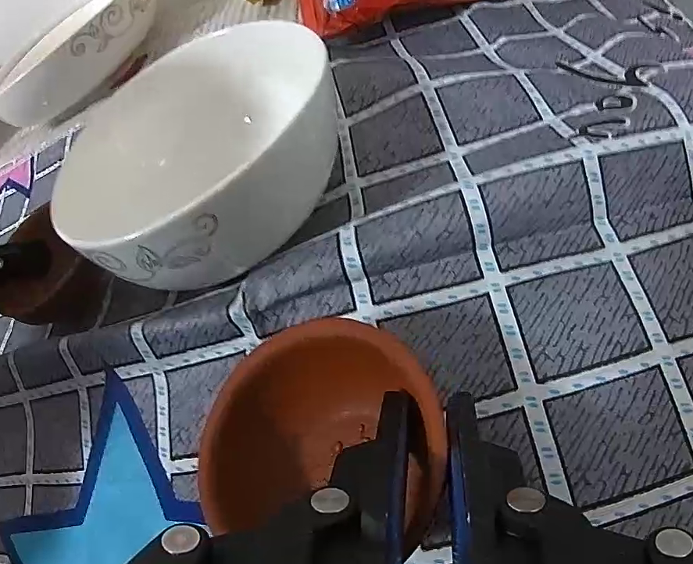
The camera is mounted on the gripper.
Input: Estimate the camera's range to the surface at (x=506, y=9). Answer in a sentence.
Output: The camera depth at the surface at (x=506, y=9) is 240 mm.
Input: Estimate the camera's range to the surface at (x=440, y=266). Answer in a sentence.
Output: The camera depth at the surface at (x=440, y=266) is 158 mm.
Input: Estimate the camera's range to the surface at (x=430, y=74). Answer in a sentence.
Output: The camera depth at the surface at (x=430, y=74) is 207 mm.
Input: Estimate the camera's range to the surface at (x=280, y=238). Answer in a sentence.
Output: The camera depth at the surface at (x=280, y=238) is 165 mm.
Input: Estimate the camera's range to the surface at (x=291, y=206). Answer in a sentence.
Output: The camera depth at the surface at (x=291, y=206) is 157 mm.
Input: Estimate the camera's range to the surface at (x=276, y=278). Answer in a sentence.
Output: The camera depth at the surface at (x=276, y=278) is 164 mm.
Input: Range to the surface at (x=375, y=393)? Answer in a sentence.
Output: The surface at (x=375, y=393) sits 129 mm from the camera.
